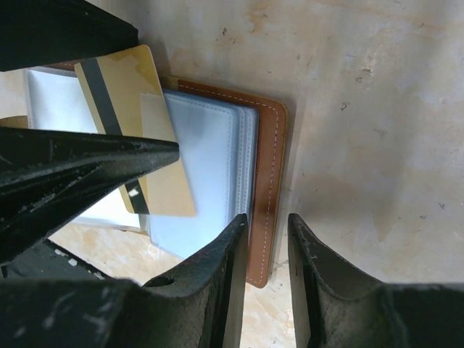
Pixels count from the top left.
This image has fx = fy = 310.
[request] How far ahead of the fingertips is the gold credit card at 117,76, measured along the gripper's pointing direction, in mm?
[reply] 52 mm forward.
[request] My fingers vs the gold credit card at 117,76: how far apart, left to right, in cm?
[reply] Maybe 7.2 cm to the left.
